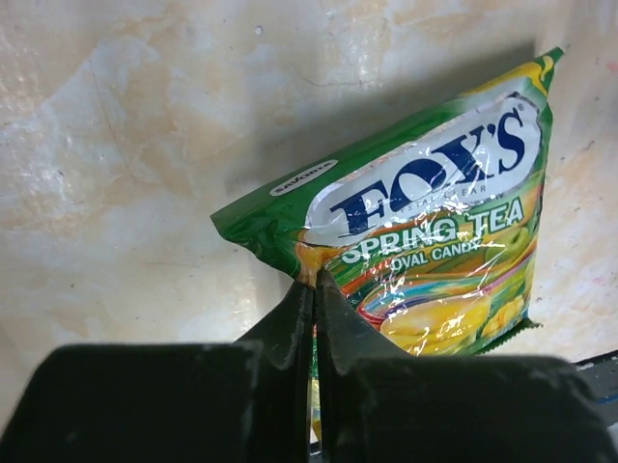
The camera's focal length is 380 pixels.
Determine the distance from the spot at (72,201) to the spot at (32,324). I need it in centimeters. 5.8 centimeters.
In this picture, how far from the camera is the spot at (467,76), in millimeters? 144 millimeters.
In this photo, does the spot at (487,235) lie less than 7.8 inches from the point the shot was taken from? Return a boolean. True
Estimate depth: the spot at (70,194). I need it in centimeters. 12.6 centimeters.
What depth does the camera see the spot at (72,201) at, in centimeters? 12.8 centimeters.
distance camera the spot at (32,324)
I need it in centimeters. 14.7 centimeters.
